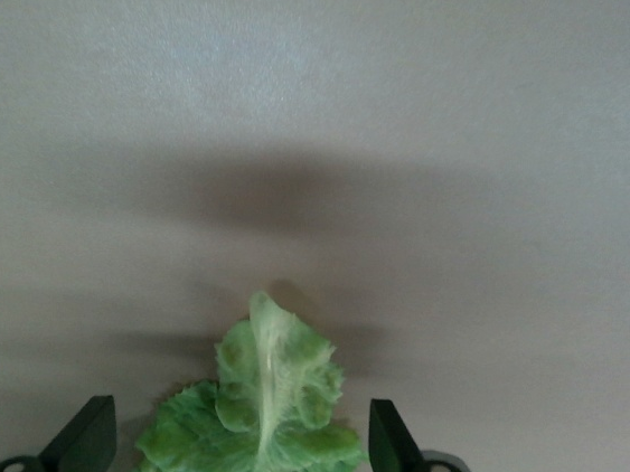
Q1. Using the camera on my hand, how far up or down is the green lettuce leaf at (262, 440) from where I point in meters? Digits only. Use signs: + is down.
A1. +0.033

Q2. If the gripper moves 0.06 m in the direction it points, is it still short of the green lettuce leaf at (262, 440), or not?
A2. No.

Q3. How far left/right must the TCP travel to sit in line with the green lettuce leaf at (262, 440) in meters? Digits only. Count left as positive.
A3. -0.005

